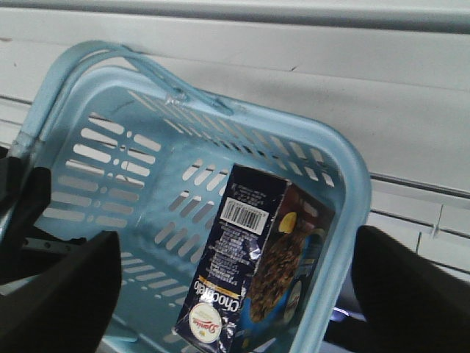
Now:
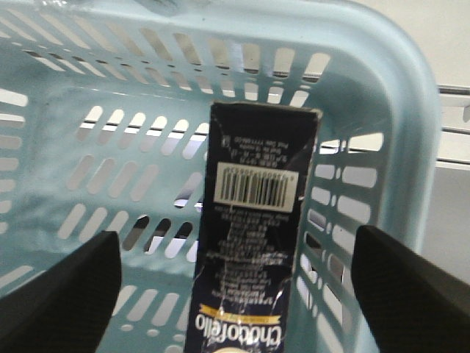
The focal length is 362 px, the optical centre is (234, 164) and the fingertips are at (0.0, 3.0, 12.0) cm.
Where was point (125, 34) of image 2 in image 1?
[211, 120]
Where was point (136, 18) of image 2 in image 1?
[212, 113]
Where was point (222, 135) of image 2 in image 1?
[233, 182]
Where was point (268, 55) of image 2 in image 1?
[286, 145]
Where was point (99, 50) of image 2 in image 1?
[202, 126]
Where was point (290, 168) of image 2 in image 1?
[264, 209]
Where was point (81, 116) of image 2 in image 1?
[188, 164]
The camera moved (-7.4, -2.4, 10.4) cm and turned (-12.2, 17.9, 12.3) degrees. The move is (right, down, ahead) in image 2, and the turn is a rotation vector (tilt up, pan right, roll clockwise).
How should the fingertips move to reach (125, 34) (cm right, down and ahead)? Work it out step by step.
Match in image 1: (211, 120)
Lens distortion: small
Corrected for the turn = (211, 120) rotated by (12.2, -17.9, -12.3) degrees = (68, 52)
Parallax in x = 68 - 125 = -57 px
Pixels from centre = 68 - 234 = -166 px
Depth = (focal length * move right - pixels from centre * move ahead) / parallax = (362 * (-7.4) - (-166) * 10.4) / (-57) = (-2678.8 - (-1726.4)) / (-57) = -952.4 / (-57) = 16.7 cm
Right of the camera = (x - centre x) * depth / focal length = (125 - 234) * 16.7 / 362 = -5.0 cm
Down from the camera = (y - centre y) * depth / focal length = (34 - 164) * 16.7 / 362 = -6.0 cm
Offset = (right, down, depth) - fingertips = (-5.0, -6.0, 16.7) - (0.0, 3.0, 12.0) = (-5.0, -9.0, 4.7) cm
Between the fingers? no
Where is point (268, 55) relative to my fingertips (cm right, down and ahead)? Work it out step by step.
Match in image 1: (286, 145)
Lens distortion: small
Corrected for the turn = (286, 145) rotated by (12.2, -17.9, -12.3) degrees = (158, 66)
Parallax in x = 158 - 268 = -110 px
Pixels from centre = 158 - 234 = -76 px
Depth = (focal length * move right - pixels from centre * move ahead) / parallax = (362 * (-7.4) - (-76) * 10.4) / (-110) = (-2678.8 - (-790.4)) / (-110) = -1888.4 / (-110) = 17.2 cm
Right of the camera = (x - centre x) * depth / focal length = (268 - 234) * 17.2 / 362 = 1.6 cm
Down from the camera = (y - centre y) * depth / focal length = (55 - 164) * 17.2 / 362 = -5.2 cm
Offset = (right, down, depth) - fingertips = (1.6, -5.2, 17.2) - (0.0, 3.0, 12.0) = (1.6, -8.2, 5.2) cm
Between the fingers? no
